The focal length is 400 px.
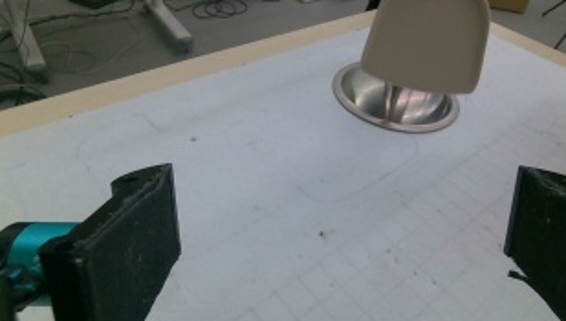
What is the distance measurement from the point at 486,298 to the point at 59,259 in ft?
0.955

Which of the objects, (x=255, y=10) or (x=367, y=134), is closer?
(x=367, y=134)

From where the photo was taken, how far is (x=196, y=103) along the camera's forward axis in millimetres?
425

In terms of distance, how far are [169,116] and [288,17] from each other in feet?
6.138

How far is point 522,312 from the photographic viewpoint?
0.269m

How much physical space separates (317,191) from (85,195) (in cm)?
18.8

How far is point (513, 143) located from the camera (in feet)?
1.353

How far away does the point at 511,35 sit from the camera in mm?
672

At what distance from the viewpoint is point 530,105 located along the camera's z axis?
47.4cm

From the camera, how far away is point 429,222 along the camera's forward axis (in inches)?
12.75

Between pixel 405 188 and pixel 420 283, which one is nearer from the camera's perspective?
pixel 420 283

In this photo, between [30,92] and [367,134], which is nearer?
[367,134]

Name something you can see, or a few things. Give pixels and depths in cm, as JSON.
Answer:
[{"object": "spatula blade", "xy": [427, 28], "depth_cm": 32.6}]

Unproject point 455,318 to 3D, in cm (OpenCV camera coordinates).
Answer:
(11.7, 10.7, 26.3)

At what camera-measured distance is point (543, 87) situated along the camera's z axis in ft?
1.672

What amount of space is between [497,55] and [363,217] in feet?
1.312

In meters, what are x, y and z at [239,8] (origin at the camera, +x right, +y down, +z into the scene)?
(-0.232, -0.815, 2.151)

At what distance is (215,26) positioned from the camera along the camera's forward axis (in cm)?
197.0
